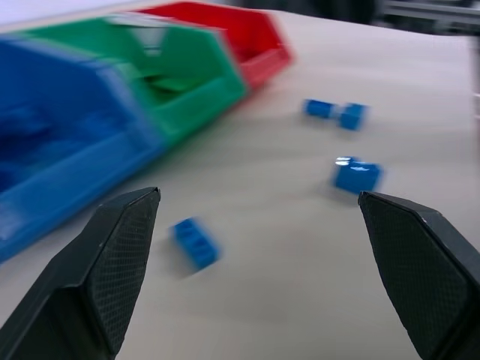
Edge to edge, the blue brick near (197, 244) spans 17 millimeters.
Looking through the camera, the blue brick near (197, 244) is about 175 millimeters away.
